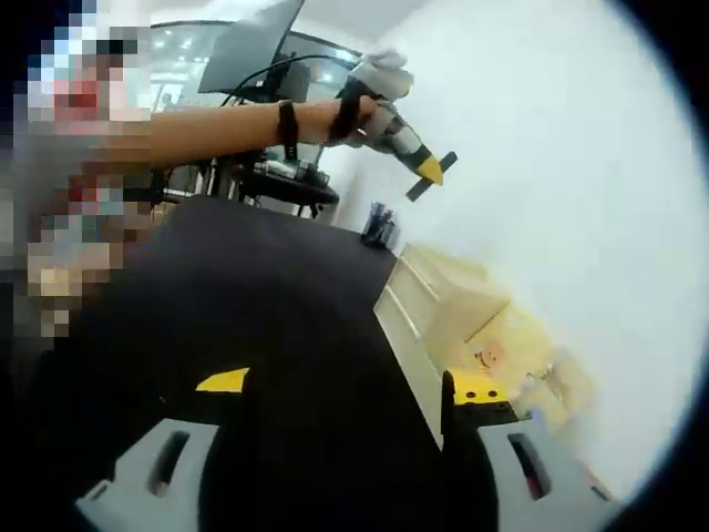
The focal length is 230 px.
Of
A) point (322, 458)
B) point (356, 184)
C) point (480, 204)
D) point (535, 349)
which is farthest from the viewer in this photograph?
point (356, 184)

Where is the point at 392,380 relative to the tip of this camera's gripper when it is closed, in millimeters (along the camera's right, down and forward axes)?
(44, 101, 159)

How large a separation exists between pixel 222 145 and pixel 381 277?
46.1 centimetres

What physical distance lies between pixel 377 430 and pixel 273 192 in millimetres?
1317

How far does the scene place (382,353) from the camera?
33.2 cm

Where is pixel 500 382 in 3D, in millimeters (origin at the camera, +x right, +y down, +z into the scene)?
(203, 162, 245)

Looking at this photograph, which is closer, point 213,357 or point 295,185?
point 213,357

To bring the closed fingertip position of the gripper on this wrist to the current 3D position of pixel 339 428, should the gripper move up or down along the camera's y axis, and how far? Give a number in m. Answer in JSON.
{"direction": "down", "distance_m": 0.112}

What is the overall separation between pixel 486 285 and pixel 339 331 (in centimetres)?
25.5

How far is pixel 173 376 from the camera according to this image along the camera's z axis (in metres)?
0.164

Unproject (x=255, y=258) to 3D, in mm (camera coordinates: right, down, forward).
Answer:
(-186, -12, 427)

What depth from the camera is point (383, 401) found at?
0.250 m

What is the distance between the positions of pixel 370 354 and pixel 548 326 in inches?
12.13

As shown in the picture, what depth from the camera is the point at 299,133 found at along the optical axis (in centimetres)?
23.0

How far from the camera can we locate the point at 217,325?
25.3 centimetres

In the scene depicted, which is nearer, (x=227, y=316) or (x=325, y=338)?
(x=227, y=316)

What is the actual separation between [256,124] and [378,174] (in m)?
0.870

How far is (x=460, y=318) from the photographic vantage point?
0.295 metres

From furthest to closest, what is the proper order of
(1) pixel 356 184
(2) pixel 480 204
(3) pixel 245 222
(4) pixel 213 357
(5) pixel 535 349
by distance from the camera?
(1) pixel 356 184 > (3) pixel 245 222 > (2) pixel 480 204 > (5) pixel 535 349 > (4) pixel 213 357

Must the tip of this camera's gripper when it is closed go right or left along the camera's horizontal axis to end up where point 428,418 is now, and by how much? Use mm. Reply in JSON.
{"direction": "right", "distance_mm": 84}

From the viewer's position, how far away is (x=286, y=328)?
302 mm

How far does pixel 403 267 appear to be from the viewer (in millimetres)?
370

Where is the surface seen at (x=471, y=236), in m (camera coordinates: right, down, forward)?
(0.275, -0.065, 0.489)

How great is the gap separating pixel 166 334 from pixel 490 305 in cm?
43.2

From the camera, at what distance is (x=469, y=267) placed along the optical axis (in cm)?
41.8

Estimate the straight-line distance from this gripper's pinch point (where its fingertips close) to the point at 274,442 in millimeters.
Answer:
136

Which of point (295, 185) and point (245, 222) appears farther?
point (295, 185)
